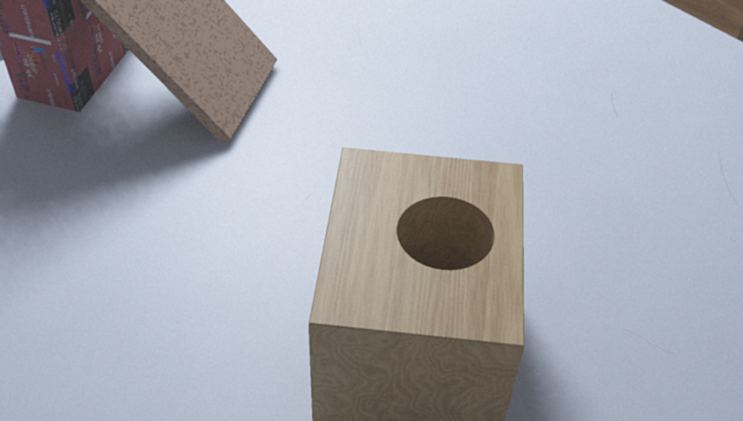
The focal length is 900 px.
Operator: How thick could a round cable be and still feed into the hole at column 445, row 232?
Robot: 3.5 cm.
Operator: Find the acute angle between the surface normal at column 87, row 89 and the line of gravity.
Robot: 90 deg.
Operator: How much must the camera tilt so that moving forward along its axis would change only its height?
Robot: 43 deg.
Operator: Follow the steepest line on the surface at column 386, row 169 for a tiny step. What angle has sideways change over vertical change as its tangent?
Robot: 90 deg.
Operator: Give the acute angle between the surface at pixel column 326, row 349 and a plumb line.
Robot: 0 deg.
